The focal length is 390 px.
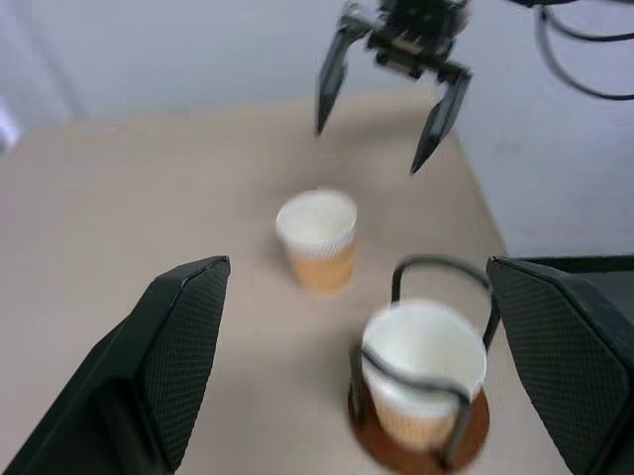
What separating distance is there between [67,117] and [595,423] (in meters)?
1.031

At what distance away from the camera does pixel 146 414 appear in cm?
6.1

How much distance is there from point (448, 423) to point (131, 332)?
220 mm

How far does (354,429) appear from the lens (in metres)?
0.297

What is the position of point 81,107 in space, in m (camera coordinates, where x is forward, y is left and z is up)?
(0.838, 0.512, 0.290)

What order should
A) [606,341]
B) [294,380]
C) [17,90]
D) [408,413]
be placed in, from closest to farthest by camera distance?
[606,341] → [408,413] → [294,380] → [17,90]

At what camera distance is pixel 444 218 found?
1.487ft

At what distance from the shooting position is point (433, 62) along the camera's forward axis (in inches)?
10.53

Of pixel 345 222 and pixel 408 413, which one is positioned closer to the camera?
pixel 408 413

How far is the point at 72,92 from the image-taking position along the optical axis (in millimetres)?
819

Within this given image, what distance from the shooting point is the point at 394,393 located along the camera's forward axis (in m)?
0.223

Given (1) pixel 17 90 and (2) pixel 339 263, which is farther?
(1) pixel 17 90

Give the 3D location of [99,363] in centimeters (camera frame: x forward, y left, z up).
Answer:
(5.9, 3.3, -1.9)

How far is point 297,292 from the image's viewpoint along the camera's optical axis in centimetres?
40.1

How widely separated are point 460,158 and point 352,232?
0.863ft

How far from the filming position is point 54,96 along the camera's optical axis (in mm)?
826

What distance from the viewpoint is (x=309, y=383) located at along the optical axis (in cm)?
33.0

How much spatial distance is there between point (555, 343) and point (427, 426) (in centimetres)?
18.9

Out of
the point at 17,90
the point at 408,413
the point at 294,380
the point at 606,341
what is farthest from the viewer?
the point at 17,90

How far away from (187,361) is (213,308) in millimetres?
18

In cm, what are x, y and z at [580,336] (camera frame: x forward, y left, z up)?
(6.7, -4.6, -1.7)

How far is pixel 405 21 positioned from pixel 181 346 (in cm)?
26.4

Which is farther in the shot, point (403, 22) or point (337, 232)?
point (337, 232)
